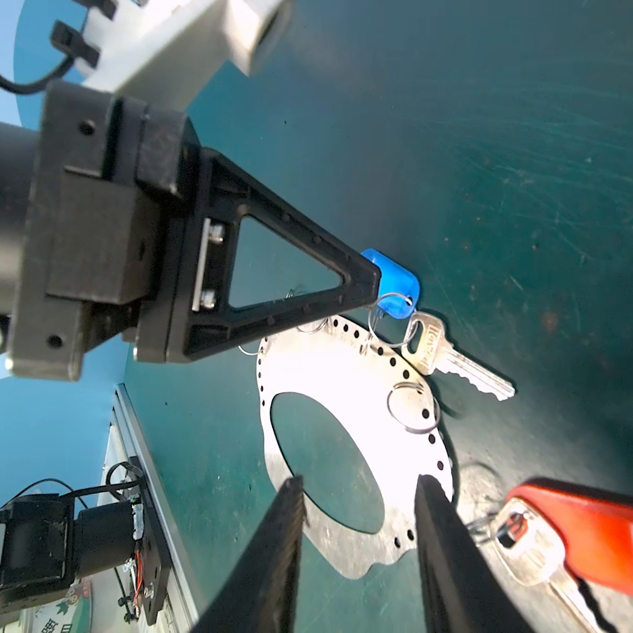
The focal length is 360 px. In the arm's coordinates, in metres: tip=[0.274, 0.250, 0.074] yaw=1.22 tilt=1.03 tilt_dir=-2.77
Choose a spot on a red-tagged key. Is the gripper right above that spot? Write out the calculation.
Red-tagged key: pixel (627, 552)
Spot straight below the gripper: (475, 456)
Error right in the image: about 0.045 m
Error up in the image: about -0.018 m
Image right, in the arm's axes = (cos(yaw), sin(yaw)) = (cos(1.22), sin(1.22)) = (0.344, 0.939)
Image up, in the arm's axes = (-sin(yaw), cos(yaw)) = (-0.939, 0.344)
Move = error right * image right + error up * image up = 0.045 * (0.344, 0.939) + (-0.018) * (-0.939, 0.344) = (0.032, 0.036) m
Goal = tip + move = (0.274, 0.250) + (0.032, 0.036) = (0.306, 0.286) m
Distance to move = sqrt(0.032^2 + 0.036^2) = 0.048 m
Lined up (within 0.02 m)? 0.048 >= 0.02, so no
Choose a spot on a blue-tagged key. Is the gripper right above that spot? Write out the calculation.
Blue-tagged key: pixel (399, 282)
Spot straight below the gripper: (475, 456)
Error right in the image: about -0.028 m
Error up in the image: about 0.068 m
Image right, in the arm's axes = (cos(yaw), sin(yaw)) = (cos(1.22), sin(1.22)) = (0.344, 0.939)
Image up, in the arm's axes = (-sin(yaw), cos(yaw)) = (-0.939, 0.344)
Move = error right * image right + error up * image up = -0.028 * (0.344, 0.939) + 0.068 * (-0.939, 0.344) = (-0.073, -0.003) m
Goal = tip + move = (0.274, 0.250) + (-0.073, -0.003) = (0.201, 0.247) m
Distance to move = sqrt((-0.073)^2 + (-0.003)^2) = 0.073 m
Lined up (within 0.02 m)? 0.073 >= 0.02, so no
